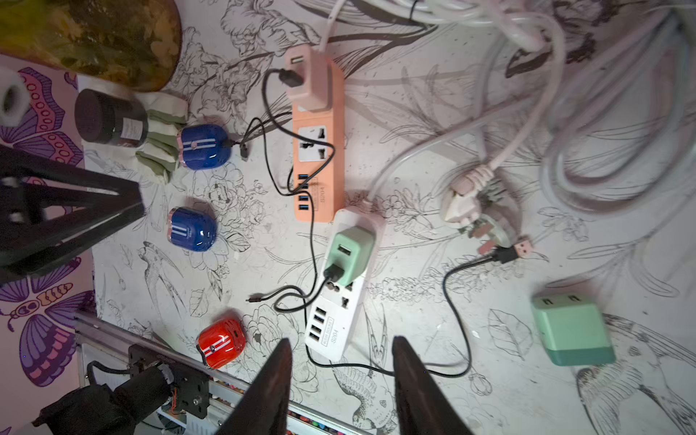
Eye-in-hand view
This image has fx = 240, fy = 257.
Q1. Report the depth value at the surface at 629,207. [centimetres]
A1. 19.3

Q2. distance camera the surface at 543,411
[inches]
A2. 9.0

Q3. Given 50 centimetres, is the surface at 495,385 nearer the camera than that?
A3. yes

